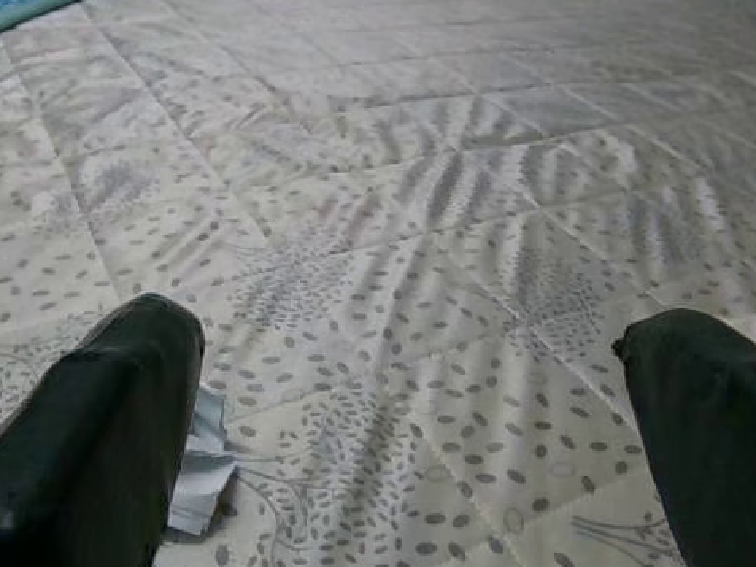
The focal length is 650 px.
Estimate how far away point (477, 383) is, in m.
0.34
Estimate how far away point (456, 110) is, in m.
0.60
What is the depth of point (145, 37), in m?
0.69
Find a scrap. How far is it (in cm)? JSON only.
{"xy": [197, 469], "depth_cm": 27.0}
